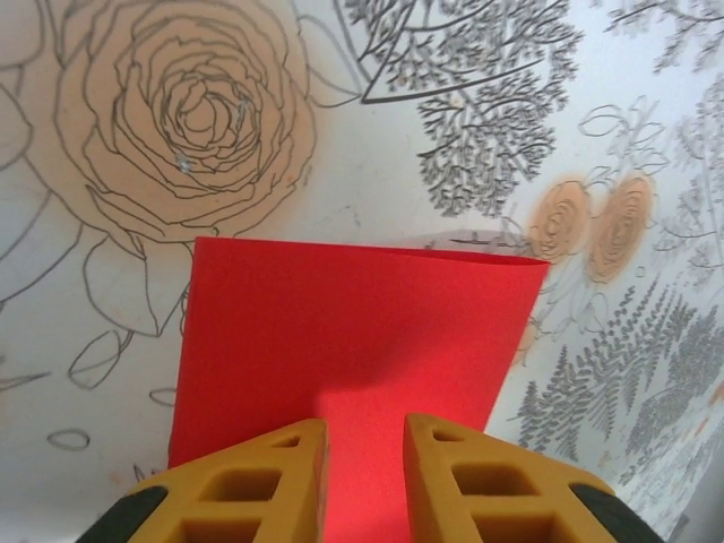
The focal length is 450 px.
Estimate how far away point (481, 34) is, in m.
0.088
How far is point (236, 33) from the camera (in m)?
0.063
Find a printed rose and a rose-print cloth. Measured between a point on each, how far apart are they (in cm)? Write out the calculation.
Printed rose: at (619, 229), depth ≈ 15.4 cm
Rose-print cloth: at (549, 129), depth ≈ 11.1 cm
Difference in the image plane ≈ 4.8 cm
Depth difference = 15.4 − 11.1 = 4.3 cm
Straight-line distance = √(difference in the image plane² + depth difference²) = √(4.8² + 4.3²) = 6.4 cm
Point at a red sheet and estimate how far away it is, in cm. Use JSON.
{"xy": [358, 338], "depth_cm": 9.5}
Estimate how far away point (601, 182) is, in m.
0.136
